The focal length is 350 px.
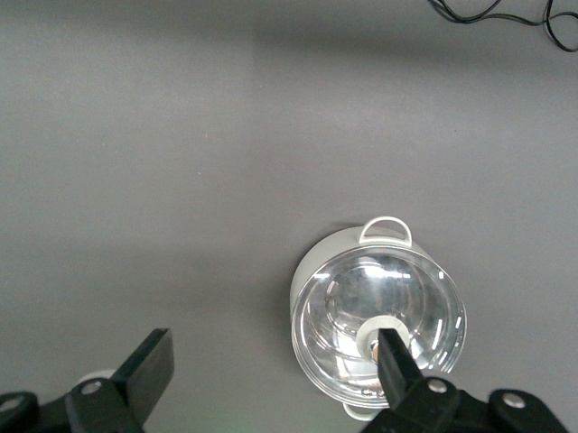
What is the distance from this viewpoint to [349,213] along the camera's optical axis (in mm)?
586

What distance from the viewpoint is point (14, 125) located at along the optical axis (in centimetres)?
56.9

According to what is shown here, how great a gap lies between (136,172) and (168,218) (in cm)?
9.2

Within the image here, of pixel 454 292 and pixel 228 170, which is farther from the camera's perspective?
pixel 228 170

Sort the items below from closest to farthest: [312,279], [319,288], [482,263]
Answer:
[312,279] < [319,288] < [482,263]

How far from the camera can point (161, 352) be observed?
14.1cm

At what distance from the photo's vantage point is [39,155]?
0.576 metres

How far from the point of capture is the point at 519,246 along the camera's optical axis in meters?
0.591

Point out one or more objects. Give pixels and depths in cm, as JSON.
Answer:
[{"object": "large pot", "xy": [348, 311], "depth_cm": 58.2}]

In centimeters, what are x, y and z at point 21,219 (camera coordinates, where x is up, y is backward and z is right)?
(-0.3, -59.4, -46.4)

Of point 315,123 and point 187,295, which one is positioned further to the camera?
point 187,295

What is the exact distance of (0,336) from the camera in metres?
0.628

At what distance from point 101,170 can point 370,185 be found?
448mm

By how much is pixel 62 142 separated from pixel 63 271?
8.72 inches

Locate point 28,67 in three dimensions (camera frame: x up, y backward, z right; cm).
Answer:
(24.1, -55.3, -42.0)

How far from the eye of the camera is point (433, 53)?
54.4 centimetres

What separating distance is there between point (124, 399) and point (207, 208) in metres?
0.488

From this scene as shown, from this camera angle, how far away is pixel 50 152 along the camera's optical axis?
57.5 centimetres
